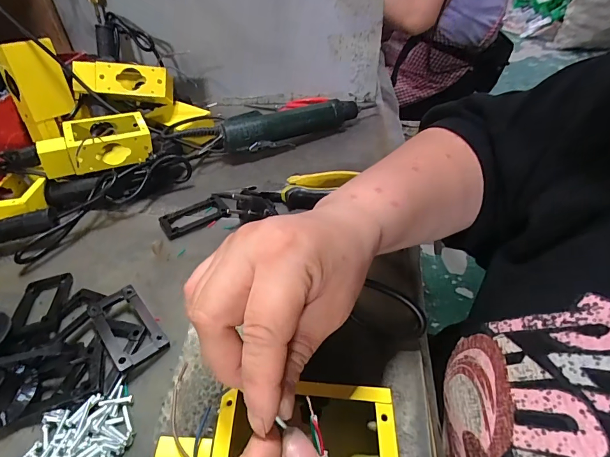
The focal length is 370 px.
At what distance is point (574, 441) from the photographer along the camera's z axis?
7.24 inches

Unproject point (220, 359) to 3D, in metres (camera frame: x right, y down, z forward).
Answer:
(-0.038, 0.058, 0.162)

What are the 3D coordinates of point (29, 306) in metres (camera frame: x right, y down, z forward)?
(-0.262, 0.074, 0.324)

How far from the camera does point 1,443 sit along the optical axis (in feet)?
0.771

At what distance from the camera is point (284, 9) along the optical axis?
59.1 cm

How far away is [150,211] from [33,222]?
0.122 metres

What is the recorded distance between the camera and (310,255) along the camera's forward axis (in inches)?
6.53

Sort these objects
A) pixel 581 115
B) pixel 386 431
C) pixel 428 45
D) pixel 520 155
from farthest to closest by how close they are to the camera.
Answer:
pixel 428 45 > pixel 520 155 > pixel 581 115 > pixel 386 431

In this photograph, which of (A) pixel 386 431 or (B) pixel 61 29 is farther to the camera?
(B) pixel 61 29

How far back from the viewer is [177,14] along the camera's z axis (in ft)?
1.818

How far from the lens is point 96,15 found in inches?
22.26

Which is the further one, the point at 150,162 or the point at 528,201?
the point at 150,162

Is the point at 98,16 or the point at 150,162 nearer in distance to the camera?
the point at 150,162

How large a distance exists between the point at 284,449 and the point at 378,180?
0.558 ft

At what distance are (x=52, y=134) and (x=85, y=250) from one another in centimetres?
21.3

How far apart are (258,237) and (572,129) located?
0.217m

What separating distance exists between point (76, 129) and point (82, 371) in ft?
1.066

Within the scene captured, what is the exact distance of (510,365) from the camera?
22.1 cm

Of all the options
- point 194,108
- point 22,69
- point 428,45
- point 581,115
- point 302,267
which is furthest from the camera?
point 428,45

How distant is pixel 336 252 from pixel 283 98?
1.775 ft

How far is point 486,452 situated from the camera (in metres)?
0.210

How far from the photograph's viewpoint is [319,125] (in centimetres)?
54.2

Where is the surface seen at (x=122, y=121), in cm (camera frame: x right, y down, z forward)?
(-24.9, -14.6, 46.8)
